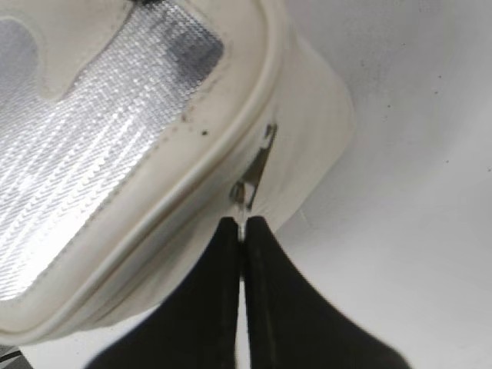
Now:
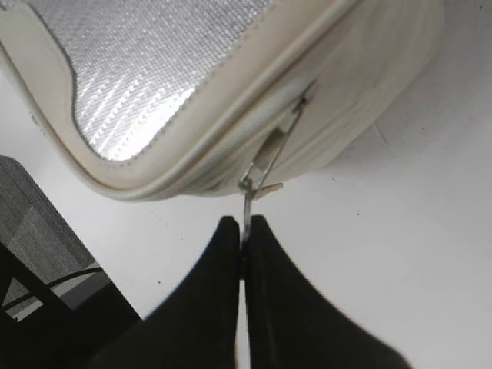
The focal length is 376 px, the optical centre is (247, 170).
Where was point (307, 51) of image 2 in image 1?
[174, 205]
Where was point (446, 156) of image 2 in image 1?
[365, 246]
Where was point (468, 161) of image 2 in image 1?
[386, 252]
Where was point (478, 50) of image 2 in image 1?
[387, 145]
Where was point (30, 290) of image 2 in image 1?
out of view
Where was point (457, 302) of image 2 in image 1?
out of view
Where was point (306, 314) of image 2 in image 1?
on the gripper
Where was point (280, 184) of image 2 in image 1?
hidden
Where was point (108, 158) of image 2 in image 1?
out of view
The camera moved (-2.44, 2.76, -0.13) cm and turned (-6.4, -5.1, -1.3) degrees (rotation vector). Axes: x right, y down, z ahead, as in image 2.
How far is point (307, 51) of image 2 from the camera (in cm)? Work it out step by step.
Match in image 1: (174, 205)
Lens distortion: small
Corrected for the turn = (174, 205) rotated by (6.4, 5.1, 1.3) degrees = (208, 161)
Disparity in y = 161 - 51 = 110 px
Pixels from centre = 161 - 170 = -9 px
Depth = (focal length * move down - pixels from centre * move ahead) / disparity = (376 * 2.76 - (-9) * (-0.13)) / 110 = (1037.76 - 1.17) / 110 = 1036.59 / 110 = 9.4 cm
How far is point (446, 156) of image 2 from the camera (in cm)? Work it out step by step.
Match in image 1: (365, 246)
Lens distortion: small
Corrected for the turn = (365, 246) rotated by (6.4, 5.1, 1.3) degrees = (399, 208)
Disparity in y = 208 - 156 = 52 px
Pixels from centre = 208 - 170 = 38 px
Depth = (focal length * move down - pixels from centre * move ahead) / disparity = (376 * 2.76 - 38 * (-0.13)) / 52 = (1037.76 - (-4.94)) / 52 = 1042.7 / 52 = 20.1 cm
